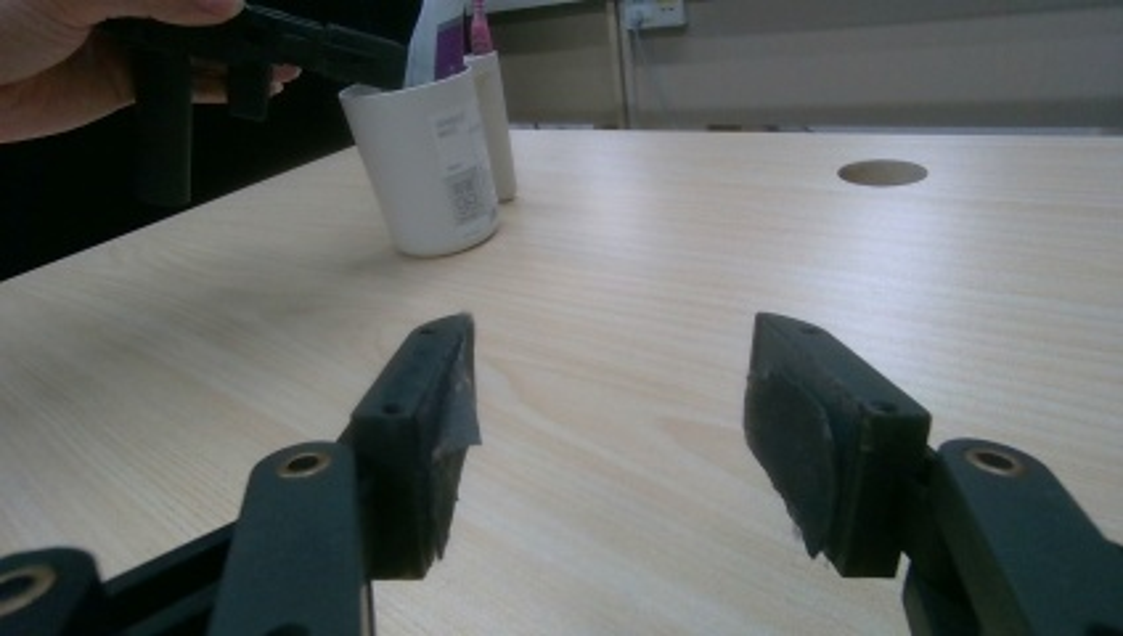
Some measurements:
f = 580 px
1. Can you tell whether the cup at (414, 125) is broader than 40 mm? Reply YES or NO.
YES
